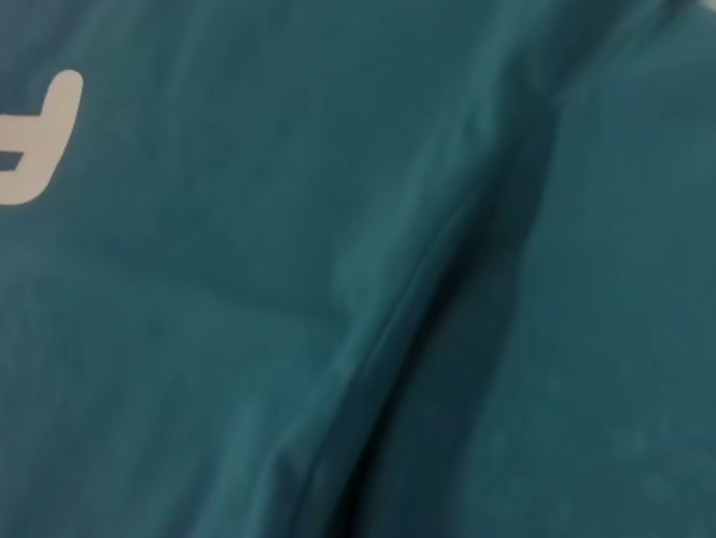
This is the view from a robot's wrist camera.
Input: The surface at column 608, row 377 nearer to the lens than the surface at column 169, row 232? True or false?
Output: true
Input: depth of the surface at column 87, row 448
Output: Roughly 270 millimeters from the viewpoint.
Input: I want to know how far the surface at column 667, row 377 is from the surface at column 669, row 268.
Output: Estimated: 28 millimeters.
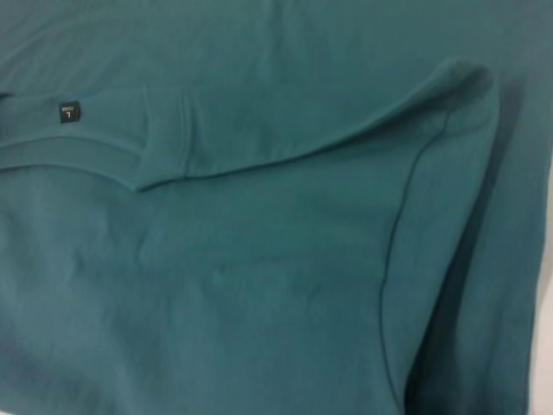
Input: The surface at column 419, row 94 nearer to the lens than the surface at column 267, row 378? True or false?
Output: false
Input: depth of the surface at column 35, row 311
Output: Roughly 302 millimeters from the viewpoint.
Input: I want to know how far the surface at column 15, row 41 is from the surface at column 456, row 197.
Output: Estimated: 397 millimeters.
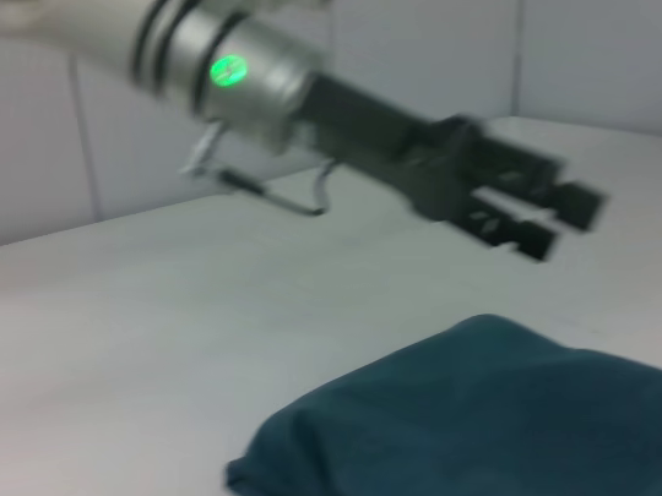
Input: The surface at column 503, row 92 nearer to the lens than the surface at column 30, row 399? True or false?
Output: false
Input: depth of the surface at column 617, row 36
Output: Roughly 1134 millimeters from the viewpoint.
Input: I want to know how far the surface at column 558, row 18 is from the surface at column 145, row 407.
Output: Estimated: 961 millimeters.
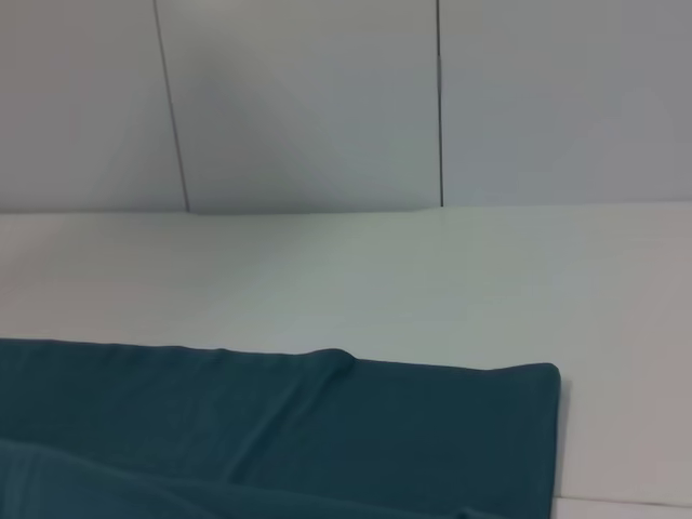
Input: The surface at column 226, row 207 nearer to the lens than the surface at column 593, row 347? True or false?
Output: false
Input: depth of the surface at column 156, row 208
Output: Roughly 999 millimeters from the viewpoint.
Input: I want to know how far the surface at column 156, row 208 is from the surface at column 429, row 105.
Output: Estimated: 440 millimeters.
